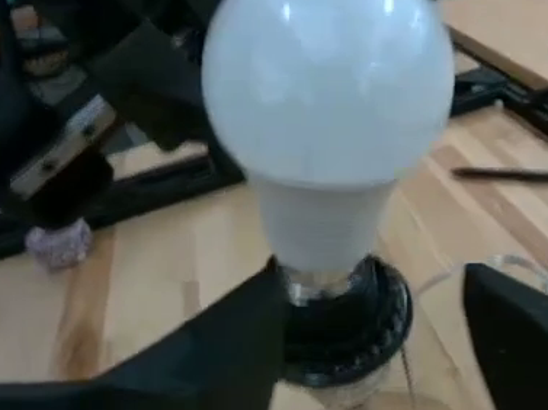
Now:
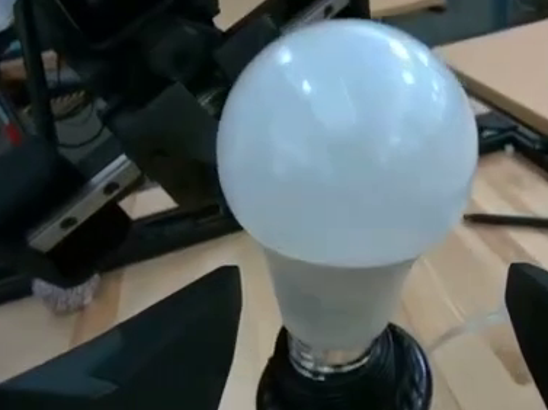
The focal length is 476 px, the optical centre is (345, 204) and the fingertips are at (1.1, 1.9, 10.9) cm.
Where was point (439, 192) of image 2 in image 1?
[416, 118]
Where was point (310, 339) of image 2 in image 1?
[297, 264]
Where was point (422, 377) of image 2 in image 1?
[403, 304]
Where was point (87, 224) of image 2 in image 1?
[69, 168]
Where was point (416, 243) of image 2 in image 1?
[392, 165]
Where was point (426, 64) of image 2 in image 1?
out of view
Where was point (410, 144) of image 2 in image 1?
[390, 71]
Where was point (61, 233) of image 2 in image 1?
[44, 177]
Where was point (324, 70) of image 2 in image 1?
out of view
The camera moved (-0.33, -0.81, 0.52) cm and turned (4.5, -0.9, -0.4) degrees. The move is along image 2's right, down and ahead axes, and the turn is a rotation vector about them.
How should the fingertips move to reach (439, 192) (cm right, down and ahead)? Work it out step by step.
Same point in image 1: (416, 118)
Lens distortion: small
Without the rotation = (416, 118) rotated by (-4.5, 0.9, 0.4) degrees = (423, 156)
Parallax in y = 156 - 192 = -36 px
Pixels from centre = 156 - 204 = -48 px
Depth = (focal length · move down - pixels from centre · move ahead) / parallax = (476 · (-0.81) - (-48) · 0.52) / (-36) = (-385.56 - (-24.96)) / (-36) = -360.6 / (-36) = 10.0 cm
Right of the camera = (x - centre x) · depth / focal length = (439 - 345) · 10.0 / 476 = 2.0 cm
Down from the camera = (y - centre y) · depth / focal length = (192 - 204) · 10.0 / 476 = -0.3 cm
From the fingertips = (right, down, depth) - fingertips = (2.0, -0.3, 10.0) - (1.1, 1.9, 10.9) = (0.9, -2.2, -0.9) cm
Would the fingertips close on that exact spot? no
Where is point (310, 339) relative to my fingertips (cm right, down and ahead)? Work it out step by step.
Same point in image 1: (297, 264)
Lens distortion: small
Without the rotation = (297, 264) rotated by (-4.5, 0.9, 0.4) degrees = (303, 302)
Parallax in y = 302 - 339 = -37 px
Pixels from centre = 302 - 204 = 98 px
Depth = (focal length · move down - pixels from centre · move ahead) / parallax = (476 · (-0.81) - 98 · 0.52) / (-37) = (-385.56 - 50.96) / (-37) = -436.52 / (-37) = 11.8 cm
Right of the camera = (x - centre x) · depth / focal length = (310 - 345) · 11.8 / 476 = -0.9 cm
Down from the camera = (y - centre y) · depth / focal length = (339 - 204) · 11.8 / 476 = 3.3 cm
From the fingertips = (right, down, depth) - fingertips = (-0.9, 3.3, 11.8) - (1.1, 1.9, 10.9) = (-2.0, 1.4, 0.9) cm
Would the fingertips close on that exact spot? maybe
